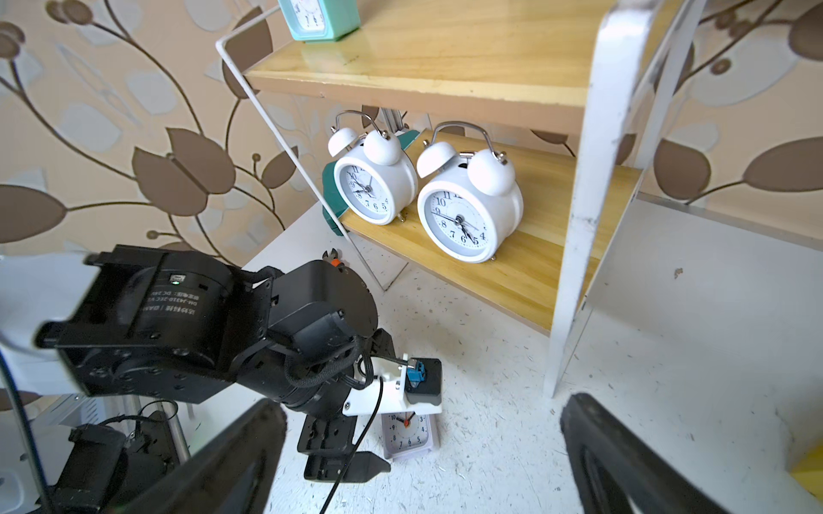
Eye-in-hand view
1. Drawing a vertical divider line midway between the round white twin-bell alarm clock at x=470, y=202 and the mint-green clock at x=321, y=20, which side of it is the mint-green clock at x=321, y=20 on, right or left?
left
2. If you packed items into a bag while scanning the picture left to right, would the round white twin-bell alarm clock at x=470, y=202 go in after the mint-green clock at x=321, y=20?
yes
